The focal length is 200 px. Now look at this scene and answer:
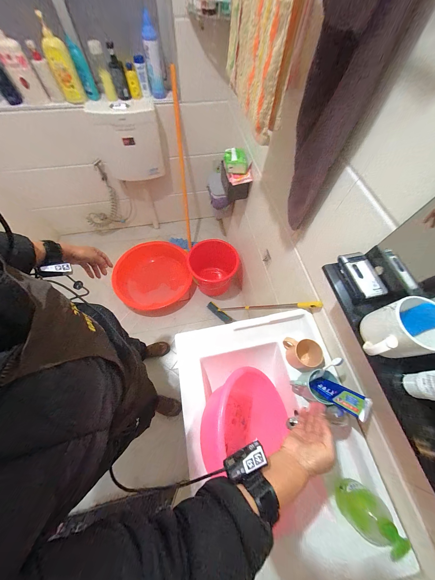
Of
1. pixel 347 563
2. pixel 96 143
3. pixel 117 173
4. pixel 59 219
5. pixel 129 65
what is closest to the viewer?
pixel 347 563

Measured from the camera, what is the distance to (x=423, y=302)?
30.0 cm

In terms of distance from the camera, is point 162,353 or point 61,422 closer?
point 61,422

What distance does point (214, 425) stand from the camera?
20.92 inches

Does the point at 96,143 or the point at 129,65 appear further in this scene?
the point at 96,143

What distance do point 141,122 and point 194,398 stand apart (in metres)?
1.371

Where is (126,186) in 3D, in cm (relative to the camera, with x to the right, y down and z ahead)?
(-65.9, -75.2, 141.4)

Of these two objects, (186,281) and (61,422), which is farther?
(186,281)

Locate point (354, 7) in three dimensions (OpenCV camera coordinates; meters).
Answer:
(0.199, -0.412, 0.285)

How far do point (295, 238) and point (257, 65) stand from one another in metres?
0.447

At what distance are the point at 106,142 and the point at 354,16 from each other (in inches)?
50.35

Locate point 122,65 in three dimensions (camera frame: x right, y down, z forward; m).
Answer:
(-0.460, -1.083, 0.943)

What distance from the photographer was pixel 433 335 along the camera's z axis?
294 mm

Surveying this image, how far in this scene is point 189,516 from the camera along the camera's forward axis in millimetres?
273

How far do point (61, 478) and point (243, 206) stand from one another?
134.1 cm

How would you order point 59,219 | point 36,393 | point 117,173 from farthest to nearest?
point 59,219 → point 117,173 → point 36,393

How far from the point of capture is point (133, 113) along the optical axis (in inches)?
40.70

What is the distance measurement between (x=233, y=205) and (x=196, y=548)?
143.5 cm

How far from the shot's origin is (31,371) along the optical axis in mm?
189

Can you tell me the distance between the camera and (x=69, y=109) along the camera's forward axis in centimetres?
102.3

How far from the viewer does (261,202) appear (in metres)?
1.126

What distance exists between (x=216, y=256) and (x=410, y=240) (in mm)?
1104

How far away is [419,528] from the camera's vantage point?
1.345 feet
